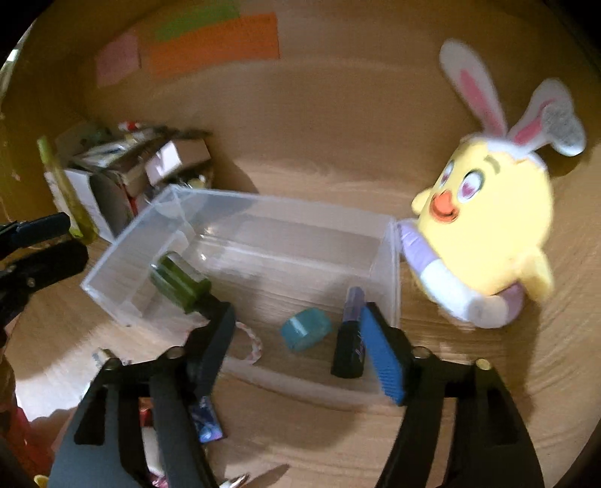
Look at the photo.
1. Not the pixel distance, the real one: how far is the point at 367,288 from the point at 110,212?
36.5 cm
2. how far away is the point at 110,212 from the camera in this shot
26.2 cm
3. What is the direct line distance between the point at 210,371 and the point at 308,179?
28.4 cm
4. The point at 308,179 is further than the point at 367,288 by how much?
8.4 cm
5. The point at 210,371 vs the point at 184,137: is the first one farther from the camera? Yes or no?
no
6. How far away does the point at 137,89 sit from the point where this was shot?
25.1 cm
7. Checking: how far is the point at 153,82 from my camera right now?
24.2 cm
